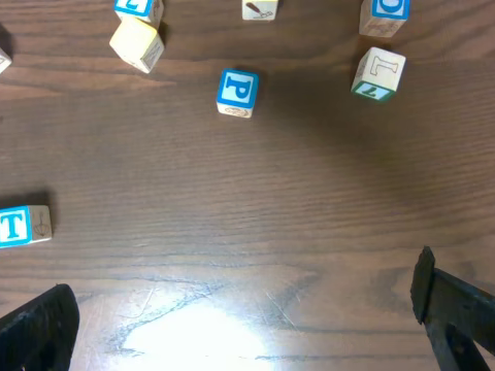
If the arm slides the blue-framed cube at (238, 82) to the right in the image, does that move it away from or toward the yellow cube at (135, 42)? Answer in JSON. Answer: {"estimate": "away from"}
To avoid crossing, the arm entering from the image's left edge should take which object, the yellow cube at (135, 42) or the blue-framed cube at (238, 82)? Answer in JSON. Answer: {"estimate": "the yellow cube"}
